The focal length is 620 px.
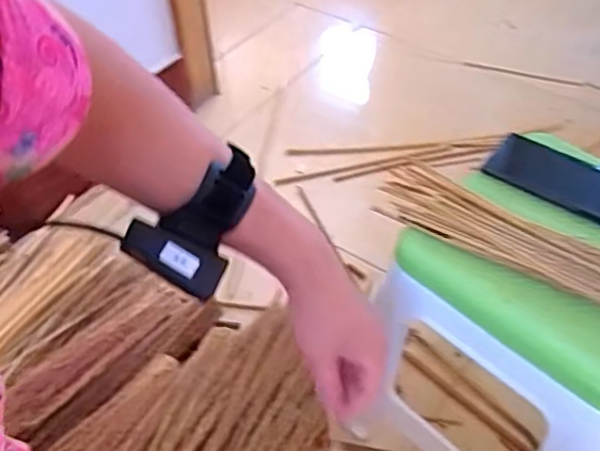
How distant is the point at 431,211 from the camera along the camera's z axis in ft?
1.867

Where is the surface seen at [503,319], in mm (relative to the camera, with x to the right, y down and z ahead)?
(168, 78, 498)

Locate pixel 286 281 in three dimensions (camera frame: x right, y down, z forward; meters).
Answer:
(-0.009, 0.041, 0.447)

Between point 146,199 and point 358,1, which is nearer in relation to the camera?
point 146,199

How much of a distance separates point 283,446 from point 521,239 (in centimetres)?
36.9

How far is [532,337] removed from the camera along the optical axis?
1.586ft

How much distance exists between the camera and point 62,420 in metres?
0.722

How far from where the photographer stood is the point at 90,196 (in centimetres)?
105.7

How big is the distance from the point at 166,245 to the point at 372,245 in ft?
2.192

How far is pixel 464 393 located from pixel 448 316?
32.3 centimetres

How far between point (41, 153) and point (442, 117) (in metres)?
1.228

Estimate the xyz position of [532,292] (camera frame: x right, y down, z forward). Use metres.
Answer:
(0.194, 0.056, 0.503)

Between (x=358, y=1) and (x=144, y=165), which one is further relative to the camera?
(x=358, y=1)

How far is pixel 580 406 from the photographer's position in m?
0.458

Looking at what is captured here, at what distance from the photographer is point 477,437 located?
0.755 metres

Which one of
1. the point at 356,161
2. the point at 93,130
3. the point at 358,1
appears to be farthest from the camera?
the point at 358,1

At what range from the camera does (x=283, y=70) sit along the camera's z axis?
70.94 inches

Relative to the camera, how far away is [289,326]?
31.36 inches

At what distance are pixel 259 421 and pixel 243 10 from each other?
51.80 inches

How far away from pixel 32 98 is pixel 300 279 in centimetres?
24.2

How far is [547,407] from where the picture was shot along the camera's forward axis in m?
0.483

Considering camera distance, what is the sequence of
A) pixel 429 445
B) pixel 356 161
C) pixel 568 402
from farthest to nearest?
pixel 356 161 > pixel 429 445 > pixel 568 402

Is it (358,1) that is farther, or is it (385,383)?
(358,1)
